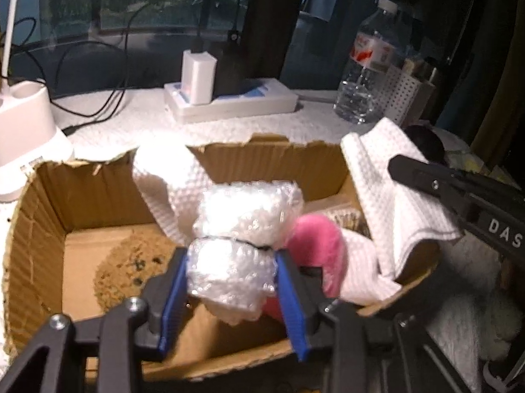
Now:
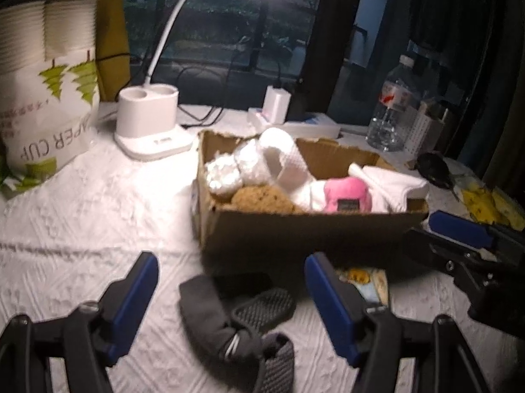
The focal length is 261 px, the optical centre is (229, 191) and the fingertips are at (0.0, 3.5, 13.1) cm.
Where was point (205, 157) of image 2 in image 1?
[55, 205]
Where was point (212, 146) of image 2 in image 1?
[62, 184]
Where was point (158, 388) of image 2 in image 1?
out of view
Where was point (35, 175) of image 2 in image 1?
out of view
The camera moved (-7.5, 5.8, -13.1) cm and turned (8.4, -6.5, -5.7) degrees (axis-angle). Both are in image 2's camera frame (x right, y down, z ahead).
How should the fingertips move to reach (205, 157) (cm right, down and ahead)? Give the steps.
Match in image 1: (55, 205)
Lens distortion: too large to triangulate
Depth ≈ 29.3 cm
Right of the camera = (x − centre x) × depth / focal length = (205 − 229) × 29.3 / 261 = -2.7 cm
Down from the camera = (y − centre y) × depth / focal length = (157 − 191) × 29.3 / 261 = -3.8 cm
Offset = (right, down, depth) − fingertips = (-2.7, -3.8, 29.3) − (0.0, 3.5, 13.1) = (-2.7, -7.3, 16.2) cm
Between the fingers? no
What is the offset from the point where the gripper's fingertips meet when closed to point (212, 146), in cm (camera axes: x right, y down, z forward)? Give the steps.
Match in image 1: (62, 184)
Lens distortion: too large to triangulate
Depth ≈ 28.8 cm
Right of the camera = (x − centre x) × depth / focal length = (212 − 229) × 28.8 / 261 = -1.9 cm
Down from the camera = (y − centre y) × depth / focal length = (146 − 191) × 28.8 / 261 = -5.0 cm
Offset = (right, down, depth) − fingertips = (-1.9, -5.0, 28.8) − (0.0, 3.5, 13.1) = (-1.9, -8.5, 15.7) cm
Between the fingers? no
